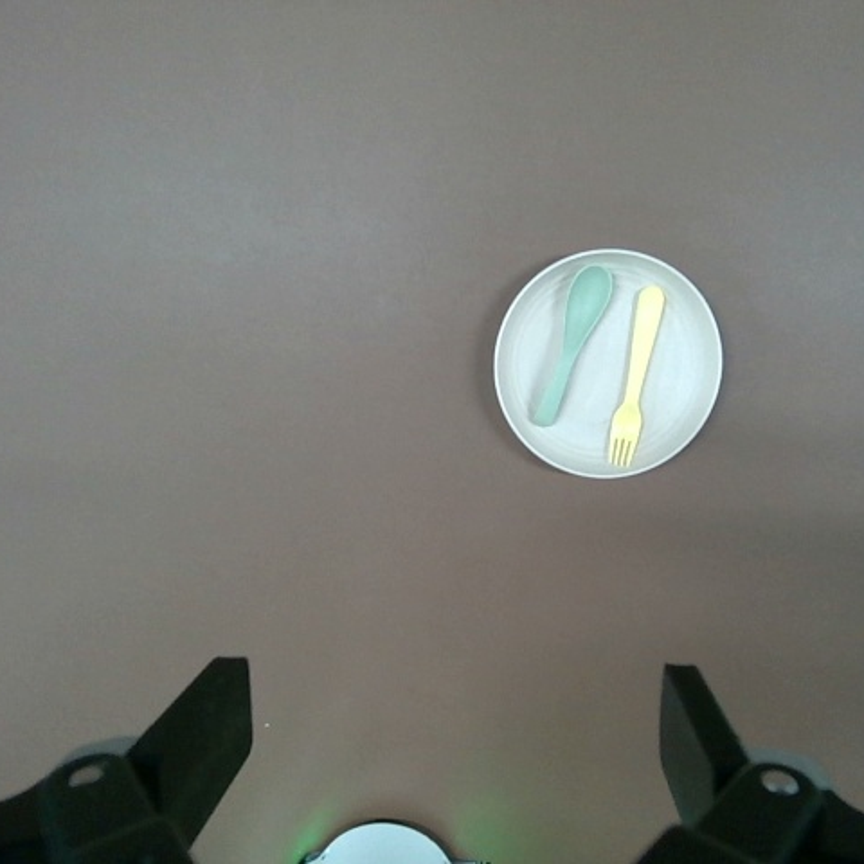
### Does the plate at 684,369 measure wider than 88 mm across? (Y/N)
Y.

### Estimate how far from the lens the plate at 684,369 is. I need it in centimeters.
About 62.9 cm.

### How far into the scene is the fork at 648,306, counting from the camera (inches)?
Somewhere near 24.2 in.

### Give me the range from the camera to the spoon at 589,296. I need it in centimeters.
Close to 60.7 cm.

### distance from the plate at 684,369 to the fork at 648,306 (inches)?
Just about 2.6 in.

